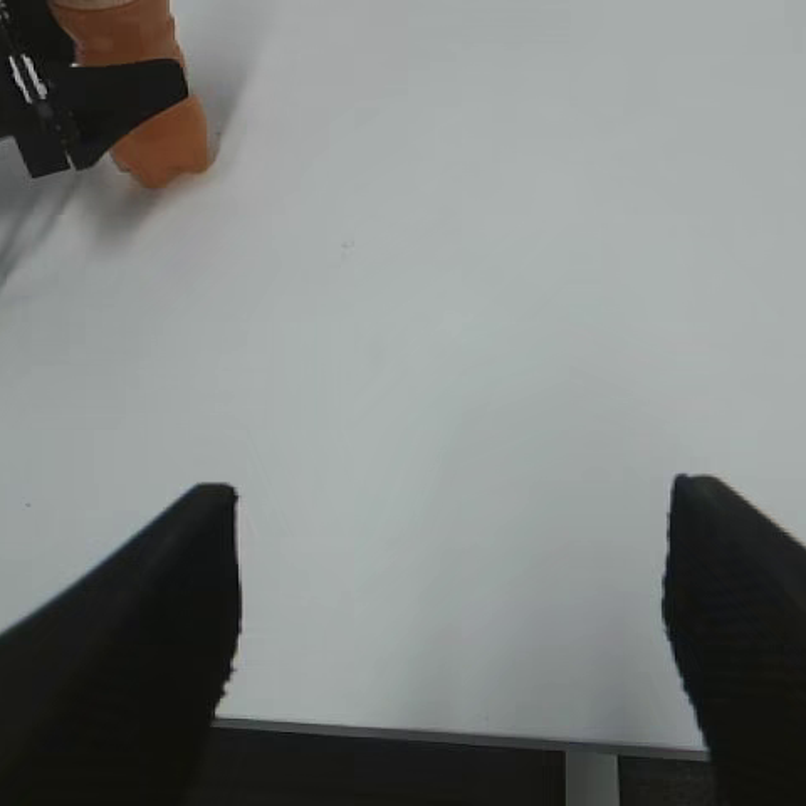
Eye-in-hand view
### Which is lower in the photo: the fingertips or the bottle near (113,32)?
the fingertips

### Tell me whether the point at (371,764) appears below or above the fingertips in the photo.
below

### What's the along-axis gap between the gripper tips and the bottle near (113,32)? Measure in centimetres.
35.6 cm

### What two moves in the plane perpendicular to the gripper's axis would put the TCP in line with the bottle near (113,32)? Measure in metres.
0.166 m left, then 0.056 m up

